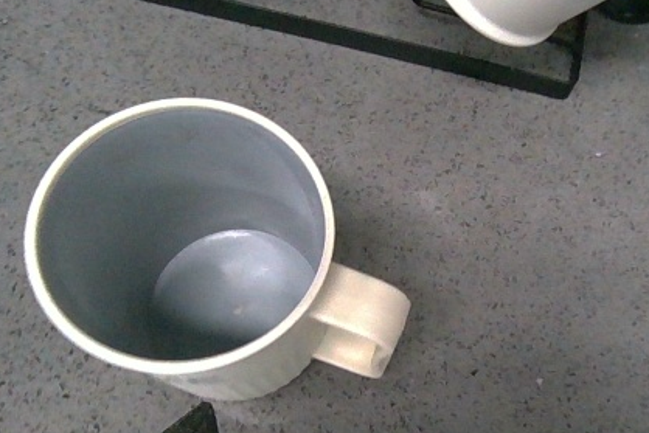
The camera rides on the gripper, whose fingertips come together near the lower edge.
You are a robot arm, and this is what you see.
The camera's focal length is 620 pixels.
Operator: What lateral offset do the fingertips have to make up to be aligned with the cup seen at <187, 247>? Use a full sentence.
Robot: The left/right displacement of the cup seen at <187, 247> relative to the tool tip is 11cm to the left.
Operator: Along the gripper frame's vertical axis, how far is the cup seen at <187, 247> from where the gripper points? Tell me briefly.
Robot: You'd move 5cm down.
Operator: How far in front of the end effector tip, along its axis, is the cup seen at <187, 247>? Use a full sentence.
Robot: The axial distance from the jaws to the cup seen at <187, 247> is 16cm.
